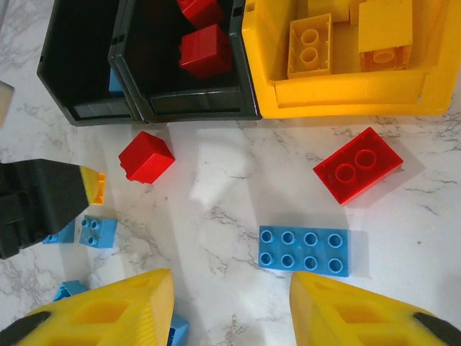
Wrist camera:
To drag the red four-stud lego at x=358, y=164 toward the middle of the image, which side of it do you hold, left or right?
left

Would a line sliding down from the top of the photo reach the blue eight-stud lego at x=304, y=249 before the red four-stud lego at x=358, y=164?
no

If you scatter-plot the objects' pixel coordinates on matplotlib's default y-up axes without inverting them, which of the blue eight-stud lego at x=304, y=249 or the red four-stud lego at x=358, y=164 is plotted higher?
the blue eight-stud lego

